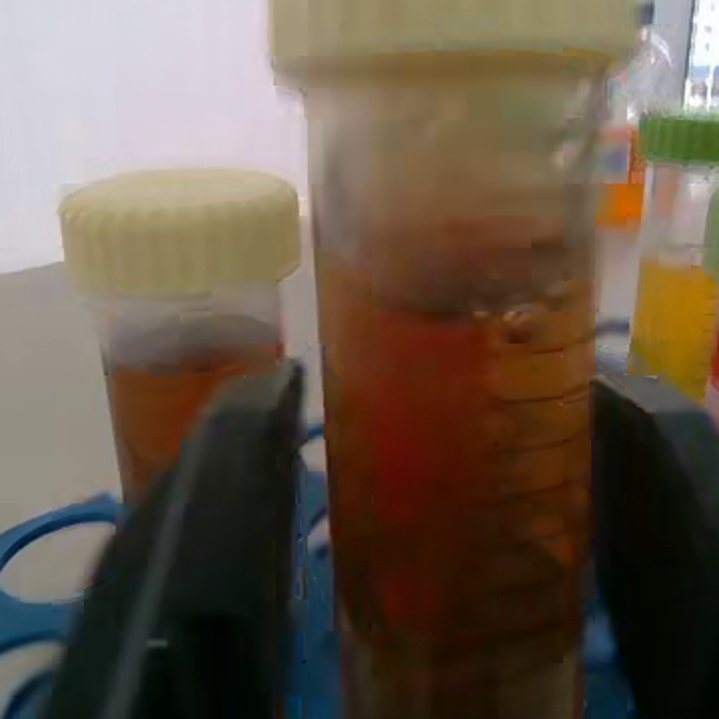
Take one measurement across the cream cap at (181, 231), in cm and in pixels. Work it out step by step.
Real span: about 3.4 cm
Edges: (63, 236), (298, 227)
Span in pixels = sqrt((298 - 63)^2 + (236 - 227)^2) = 235 px
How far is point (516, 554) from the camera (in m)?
0.078
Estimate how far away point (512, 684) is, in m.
0.082
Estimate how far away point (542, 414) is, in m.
0.076
